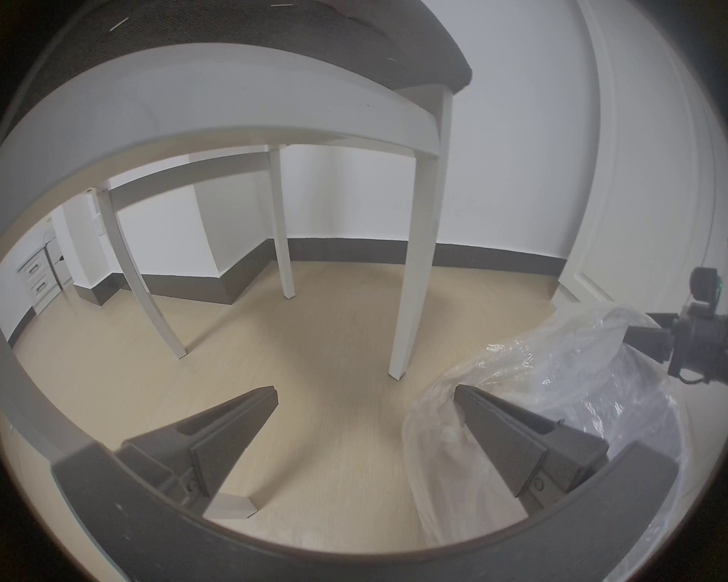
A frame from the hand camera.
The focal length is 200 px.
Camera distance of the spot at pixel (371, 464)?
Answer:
8.9 in
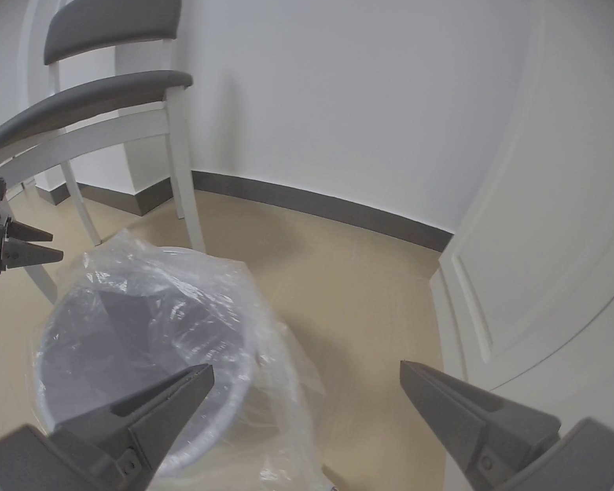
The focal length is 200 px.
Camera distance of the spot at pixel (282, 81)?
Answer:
22.0 in
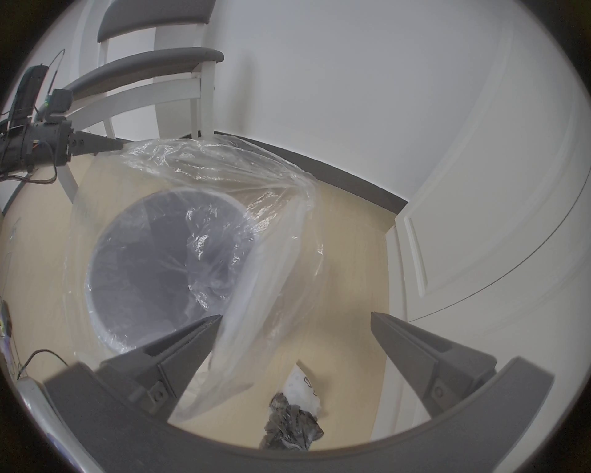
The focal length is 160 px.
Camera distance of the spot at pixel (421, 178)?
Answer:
23.1 in
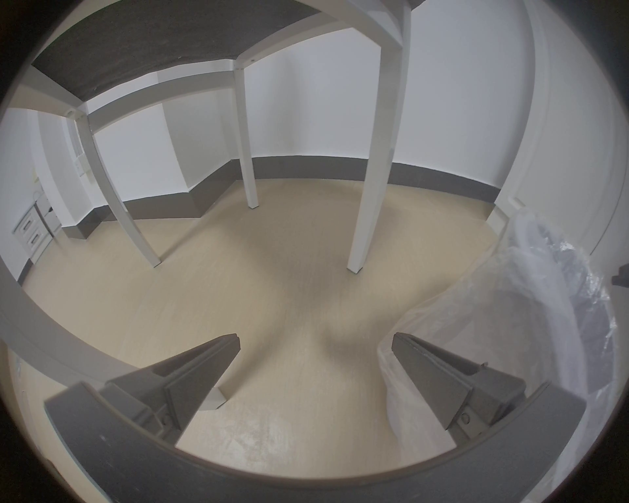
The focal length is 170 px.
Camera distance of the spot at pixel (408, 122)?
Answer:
18.7 in
